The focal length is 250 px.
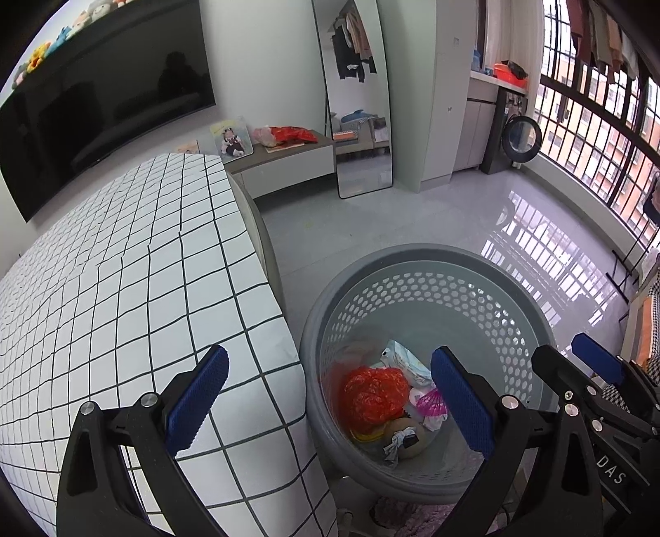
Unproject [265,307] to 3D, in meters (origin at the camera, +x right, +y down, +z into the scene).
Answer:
(-0.052, 0.024, 0.197)

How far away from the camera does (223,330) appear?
7.27 inches

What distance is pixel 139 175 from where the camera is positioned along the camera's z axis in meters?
0.43

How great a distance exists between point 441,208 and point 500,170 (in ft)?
3.77

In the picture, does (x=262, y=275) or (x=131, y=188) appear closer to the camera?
(x=262, y=275)

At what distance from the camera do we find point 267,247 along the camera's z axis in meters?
0.26

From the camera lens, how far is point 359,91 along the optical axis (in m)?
1.17

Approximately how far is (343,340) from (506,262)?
1.32 metres

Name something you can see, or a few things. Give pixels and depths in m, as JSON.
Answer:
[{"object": "checked table", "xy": [124, 269], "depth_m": 0.238}]

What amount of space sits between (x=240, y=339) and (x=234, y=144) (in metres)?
1.34

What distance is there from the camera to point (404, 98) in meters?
1.22

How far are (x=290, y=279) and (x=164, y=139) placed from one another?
3.403ft

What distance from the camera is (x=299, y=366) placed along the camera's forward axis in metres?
0.17

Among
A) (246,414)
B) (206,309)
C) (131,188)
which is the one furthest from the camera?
(131,188)

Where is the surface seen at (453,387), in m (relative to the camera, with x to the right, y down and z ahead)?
(0.049, 0.044, 0.085)

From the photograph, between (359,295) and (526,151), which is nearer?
(359,295)

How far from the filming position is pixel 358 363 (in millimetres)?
375

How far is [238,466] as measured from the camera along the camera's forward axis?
0.395 feet
